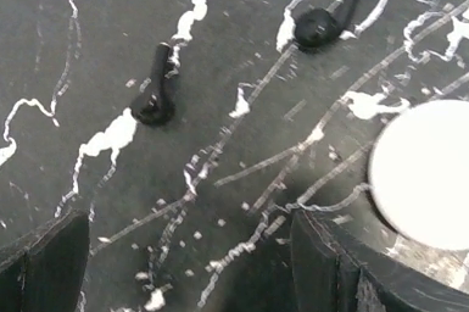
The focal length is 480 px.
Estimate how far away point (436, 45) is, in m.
0.175
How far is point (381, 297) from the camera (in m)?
0.078
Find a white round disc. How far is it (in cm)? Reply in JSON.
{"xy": [451, 168], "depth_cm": 15.5}
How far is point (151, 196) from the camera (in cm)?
19.2
